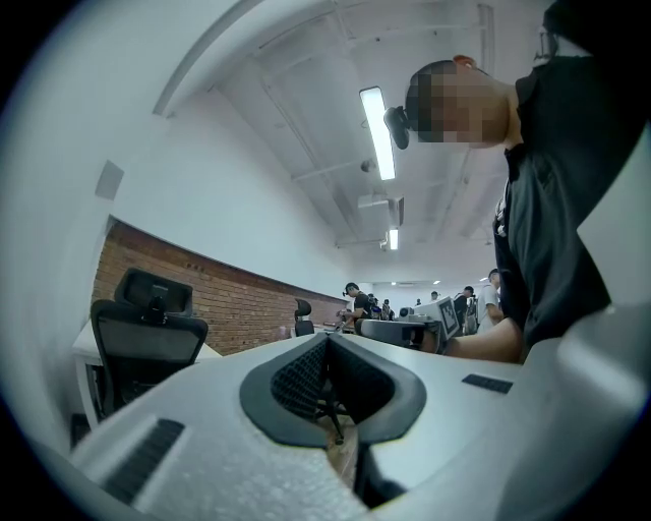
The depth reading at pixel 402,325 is 0.20 meters.
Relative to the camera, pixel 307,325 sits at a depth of 1.49 meters.
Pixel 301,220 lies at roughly 2.63 meters from the camera.
